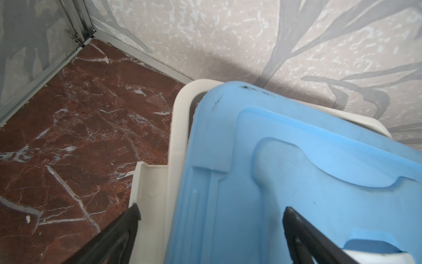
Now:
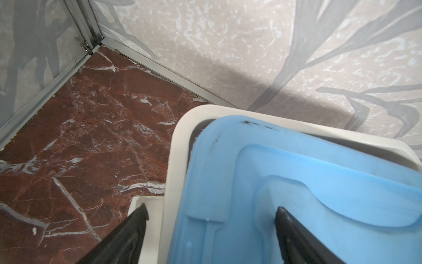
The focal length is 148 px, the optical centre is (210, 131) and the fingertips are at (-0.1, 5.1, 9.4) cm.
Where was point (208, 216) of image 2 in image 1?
[212, 165]
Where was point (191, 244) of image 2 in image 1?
[197, 190]
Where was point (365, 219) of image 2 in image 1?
[351, 179]
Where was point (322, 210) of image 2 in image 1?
[313, 169]
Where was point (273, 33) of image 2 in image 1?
[261, 24]
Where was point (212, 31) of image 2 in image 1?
[204, 23]
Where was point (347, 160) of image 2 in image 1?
[335, 127]
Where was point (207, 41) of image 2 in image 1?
[200, 33]
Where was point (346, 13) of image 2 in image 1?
[323, 5]
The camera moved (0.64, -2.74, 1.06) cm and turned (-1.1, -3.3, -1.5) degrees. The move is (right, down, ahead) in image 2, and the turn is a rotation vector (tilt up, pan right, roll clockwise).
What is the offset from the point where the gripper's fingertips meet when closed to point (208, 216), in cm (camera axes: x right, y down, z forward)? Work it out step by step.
In image 1: (212, 165)
Lens distortion: small
Without the rotation = (212, 165) rotated by (1.1, 3.3, 1.5) degrees = (220, 162)
Parallax in y = 162 − 216 = -54 px
Pixels from centre = 162 − 131 = 31 px
Depth = (focal length × move down − pixels from centre × move ahead) ÷ parallax = (148 × (-2.74) − 31 × 1.06) ÷ (-54) = (-405.52 − 32.86) ÷ (-54) = -438.38 ÷ (-54) = 8.1 cm
Right of the camera ≈ -0.1 cm
Down from the camera ≈ 4.3 cm
From the fingertips = (right, down, depth) − fingertips = (-0.1, 4.3, 8.1) − (-0.1, 5.1, 9.4) = (0.0, -0.8, -1.3) cm
Between the fingers? maybe
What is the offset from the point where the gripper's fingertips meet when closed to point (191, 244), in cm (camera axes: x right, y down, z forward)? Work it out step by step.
In image 1: (197, 190)
Lens distortion: small
Without the rotation = (197, 190) rotated by (1.1, 3.3, 1.5) degrees = (204, 186)
Parallax in y = 186 − 244 = -58 px
Pixels from centre = 186 − 131 = 55 px
Depth = (focal length × move down − pixels from centre × move ahead) ÷ parallax = (148 × (-2.74) − 55 × 1.06) ÷ (-58) = (-405.52 − 58.3) ÷ (-58) = -463.82 ÷ (-58) = 8.0 cm
Right of the camera ≈ -1.0 cm
Down from the camera ≈ 5.7 cm
From the fingertips = (right, down, depth) − fingertips = (-1.0, 5.7, 8.0) − (-0.1, 5.1, 9.4) = (-0.9, 0.6, -1.4) cm
Between the fingers? yes
